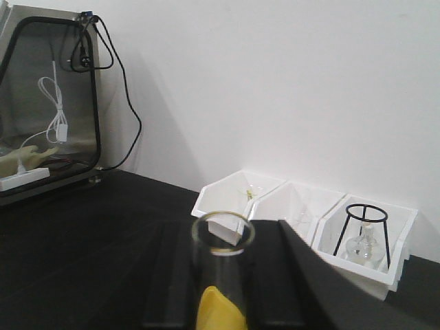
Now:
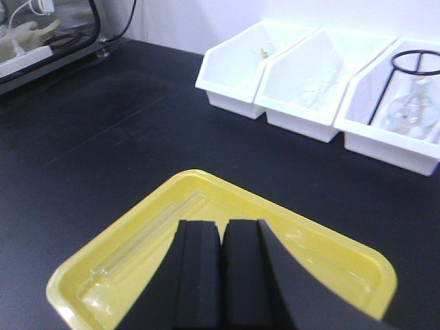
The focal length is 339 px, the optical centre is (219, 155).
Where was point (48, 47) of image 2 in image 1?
[47, 169]
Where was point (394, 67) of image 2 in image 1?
[349, 214]
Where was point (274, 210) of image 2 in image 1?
hidden
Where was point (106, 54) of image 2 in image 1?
[97, 180]
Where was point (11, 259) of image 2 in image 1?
out of view
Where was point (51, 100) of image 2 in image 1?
[46, 216]
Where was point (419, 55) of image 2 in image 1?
[364, 207]
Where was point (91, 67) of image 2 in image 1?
[84, 190]
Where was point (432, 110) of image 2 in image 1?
[377, 249]
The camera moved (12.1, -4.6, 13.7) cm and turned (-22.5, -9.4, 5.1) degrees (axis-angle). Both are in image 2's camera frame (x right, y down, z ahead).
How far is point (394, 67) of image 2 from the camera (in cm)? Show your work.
Match in image 1: (349, 214)
Lens distortion: small
Corrected for the turn = (349, 214) rotated by (22.5, 9.4, -5.1) degrees = (420, 62)
Shift in x = 420 - 394 = 26 px
Pixels from centre = 420 - 219 = 201 px
Depth = (focal length * move right - pixels from centre * move ahead) / shift = (339 * 12.1 - 201 * 13.7) / 26 = (4101.9 - 2753.7) / 26 = 1348.2 / 26 = 51.9 cm
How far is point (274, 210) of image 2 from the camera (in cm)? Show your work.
Match in image 1: hidden, so can't triangulate
Depth by eye ≈ 44.7 cm
